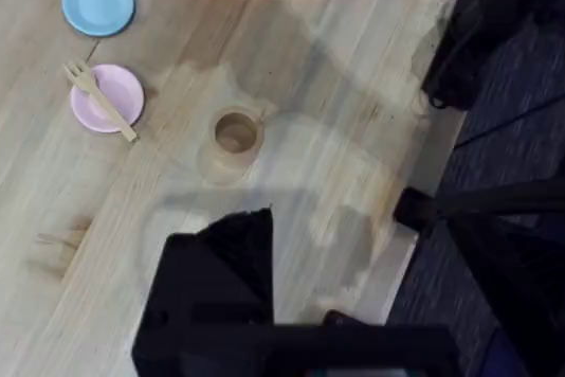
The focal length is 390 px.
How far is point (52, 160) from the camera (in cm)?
43.1
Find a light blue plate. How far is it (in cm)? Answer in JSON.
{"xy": [98, 15], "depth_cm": 45.1}
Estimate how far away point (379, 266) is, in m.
0.47
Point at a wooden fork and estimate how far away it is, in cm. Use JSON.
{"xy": [79, 71], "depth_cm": 44.3}
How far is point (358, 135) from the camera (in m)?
0.48
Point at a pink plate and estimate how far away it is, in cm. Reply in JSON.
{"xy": [120, 85], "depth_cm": 44.3}
